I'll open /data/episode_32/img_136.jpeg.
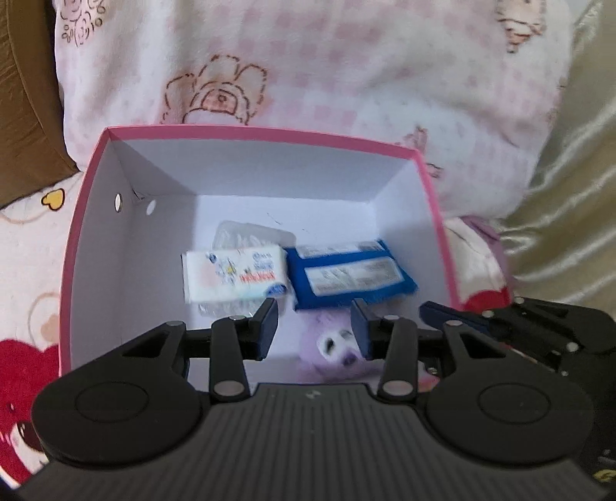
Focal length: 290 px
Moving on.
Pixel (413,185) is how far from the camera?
25.9 centimetres.
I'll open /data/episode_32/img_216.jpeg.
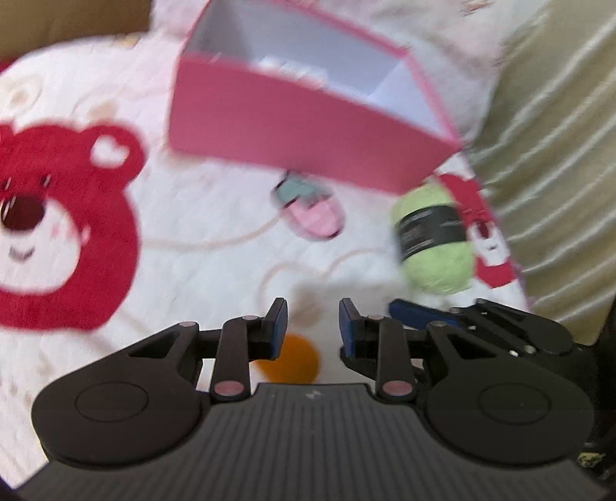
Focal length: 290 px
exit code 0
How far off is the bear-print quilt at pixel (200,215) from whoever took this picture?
22.6 centimetres.
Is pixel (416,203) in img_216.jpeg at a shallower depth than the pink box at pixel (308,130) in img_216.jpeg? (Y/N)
N.
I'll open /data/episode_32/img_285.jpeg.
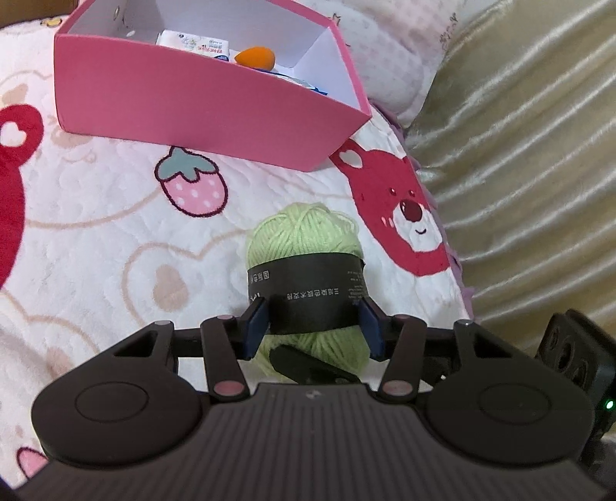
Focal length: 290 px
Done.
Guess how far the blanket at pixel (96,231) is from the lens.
17.5 centimetres.
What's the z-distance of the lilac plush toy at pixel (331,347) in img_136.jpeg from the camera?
23.2 centimetres.
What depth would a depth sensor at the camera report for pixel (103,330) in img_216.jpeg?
15.0 centimetres.
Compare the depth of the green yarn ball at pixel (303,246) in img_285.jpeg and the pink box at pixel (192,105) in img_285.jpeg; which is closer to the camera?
The green yarn ball.
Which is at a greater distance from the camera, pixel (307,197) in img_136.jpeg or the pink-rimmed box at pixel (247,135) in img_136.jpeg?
Pixel (307,197) in img_136.jpeg.
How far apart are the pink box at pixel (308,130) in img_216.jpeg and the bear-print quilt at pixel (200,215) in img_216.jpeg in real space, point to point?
11.5 centimetres.
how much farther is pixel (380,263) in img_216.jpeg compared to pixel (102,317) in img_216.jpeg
12.7 centimetres.
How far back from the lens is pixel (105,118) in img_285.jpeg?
18.2 centimetres.
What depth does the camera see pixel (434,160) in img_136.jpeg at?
28.3 centimetres.
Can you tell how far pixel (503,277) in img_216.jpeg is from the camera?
37.2 centimetres.
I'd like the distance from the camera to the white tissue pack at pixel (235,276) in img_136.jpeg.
21.6 centimetres.
